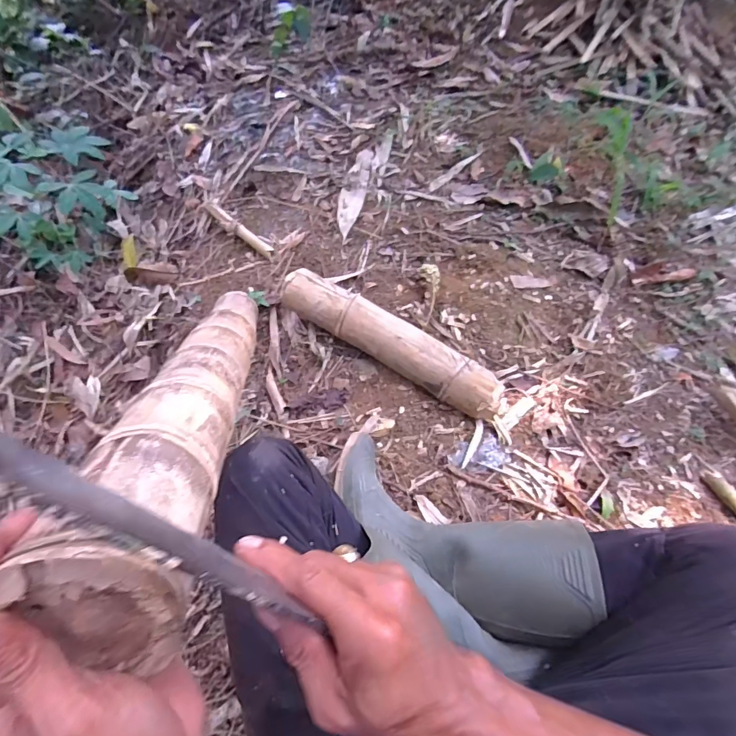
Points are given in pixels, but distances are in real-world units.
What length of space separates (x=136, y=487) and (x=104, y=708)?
8.8 centimetres

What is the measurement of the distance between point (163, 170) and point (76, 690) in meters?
1.36

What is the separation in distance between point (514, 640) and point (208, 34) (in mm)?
2112

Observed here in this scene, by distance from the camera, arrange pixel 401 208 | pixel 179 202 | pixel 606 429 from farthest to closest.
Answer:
pixel 179 202
pixel 401 208
pixel 606 429

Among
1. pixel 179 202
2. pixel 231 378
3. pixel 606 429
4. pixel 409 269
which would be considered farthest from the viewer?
pixel 179 202

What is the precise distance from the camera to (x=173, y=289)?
3.324 feet

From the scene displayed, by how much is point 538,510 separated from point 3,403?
1.06 metres

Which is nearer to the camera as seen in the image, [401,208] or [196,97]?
[401,208]

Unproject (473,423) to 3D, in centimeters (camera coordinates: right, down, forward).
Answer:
(18.2, 9.7, 74.2)

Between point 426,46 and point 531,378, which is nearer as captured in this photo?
point 531,378

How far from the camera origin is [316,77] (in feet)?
4.66

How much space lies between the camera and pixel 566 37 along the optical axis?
4.686ft

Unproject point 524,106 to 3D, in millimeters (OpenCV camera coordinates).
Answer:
(464, -773, 1270)

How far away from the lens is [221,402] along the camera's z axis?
1.189 feet

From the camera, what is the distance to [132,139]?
1.30 meters

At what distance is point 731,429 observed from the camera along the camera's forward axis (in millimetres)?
738

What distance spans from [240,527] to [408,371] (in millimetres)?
414

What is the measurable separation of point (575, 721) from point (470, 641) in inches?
10.03

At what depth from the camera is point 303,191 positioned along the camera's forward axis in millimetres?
1109

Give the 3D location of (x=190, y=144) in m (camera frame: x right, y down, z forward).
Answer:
(-0.537, -0.678, 1.301)

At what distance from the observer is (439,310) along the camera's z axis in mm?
857

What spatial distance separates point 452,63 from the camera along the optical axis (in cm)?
144.5

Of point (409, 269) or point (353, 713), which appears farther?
point (409, 269)
